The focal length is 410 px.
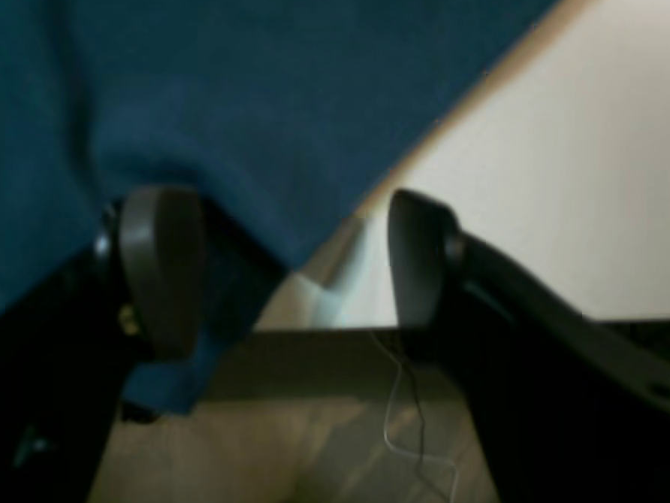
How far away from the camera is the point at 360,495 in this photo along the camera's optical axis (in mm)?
1080

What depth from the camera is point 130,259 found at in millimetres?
74

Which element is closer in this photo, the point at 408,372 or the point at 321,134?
the point at 321,134

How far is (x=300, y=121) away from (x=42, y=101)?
6.8 centimetres

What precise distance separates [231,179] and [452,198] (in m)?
0.068

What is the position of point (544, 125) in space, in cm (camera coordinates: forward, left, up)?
(13.1, -6.3, 3.8)

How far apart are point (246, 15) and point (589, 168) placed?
11.4cm

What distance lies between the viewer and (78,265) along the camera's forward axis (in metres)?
0.074

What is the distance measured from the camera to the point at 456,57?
0.400ft

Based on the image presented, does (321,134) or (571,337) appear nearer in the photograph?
(571,337)

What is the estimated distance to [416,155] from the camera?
12.7 centimetres

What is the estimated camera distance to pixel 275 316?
130mm

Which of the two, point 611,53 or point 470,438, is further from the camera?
point 470,438

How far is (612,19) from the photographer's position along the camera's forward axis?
0.420 ft

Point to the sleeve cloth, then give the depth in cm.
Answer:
(233, 97), 11.2 cm

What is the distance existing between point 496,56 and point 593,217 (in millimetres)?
62

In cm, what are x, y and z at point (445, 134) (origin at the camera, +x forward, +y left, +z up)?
(12.6, -3.2, 3.5)

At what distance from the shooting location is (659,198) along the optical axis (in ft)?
0.477
